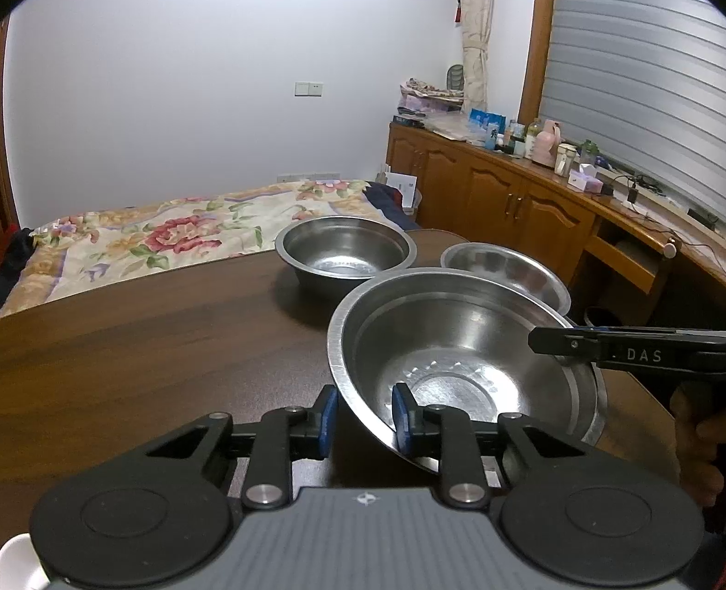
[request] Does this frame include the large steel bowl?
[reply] Yes
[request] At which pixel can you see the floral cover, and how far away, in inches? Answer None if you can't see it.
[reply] x=158, y=238, 37.4 in
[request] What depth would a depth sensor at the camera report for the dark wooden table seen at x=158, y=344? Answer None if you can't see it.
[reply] About 9.5 in.
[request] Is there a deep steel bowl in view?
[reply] Yes
